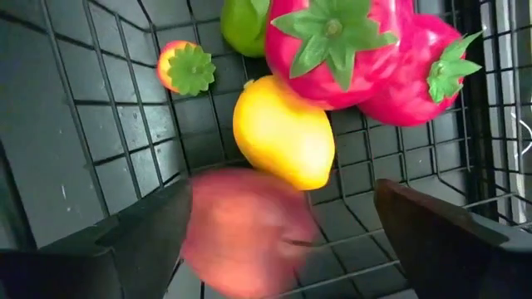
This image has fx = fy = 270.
**Question:** If this photo were turned upside down, which would then appear lower in it: the green fruit @ (244, 12) or the yellow fruit @ (281, 127)?
**Answer:** The green fruit

**Question:** Sorting by position in the frame with the highest in the image listed first, which of the green fruit @ (244, 12) or the yellow fruit @ (281, 127) comes first?
**Answer:** The green fruit

